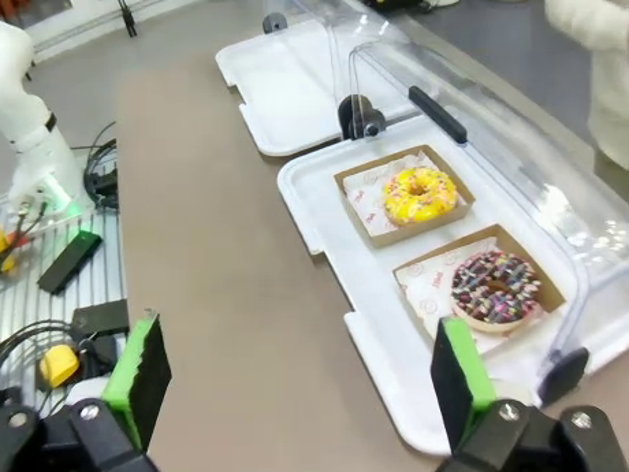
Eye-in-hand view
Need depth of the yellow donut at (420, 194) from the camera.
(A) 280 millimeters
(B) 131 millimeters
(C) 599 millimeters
C

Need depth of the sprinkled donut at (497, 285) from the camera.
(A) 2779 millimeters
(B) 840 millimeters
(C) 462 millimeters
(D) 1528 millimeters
C

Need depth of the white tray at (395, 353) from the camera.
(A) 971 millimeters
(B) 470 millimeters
B

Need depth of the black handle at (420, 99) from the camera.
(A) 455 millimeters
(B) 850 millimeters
A

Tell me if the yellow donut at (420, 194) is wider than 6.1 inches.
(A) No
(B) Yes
A

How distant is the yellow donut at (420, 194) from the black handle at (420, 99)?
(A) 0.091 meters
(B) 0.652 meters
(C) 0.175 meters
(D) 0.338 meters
C

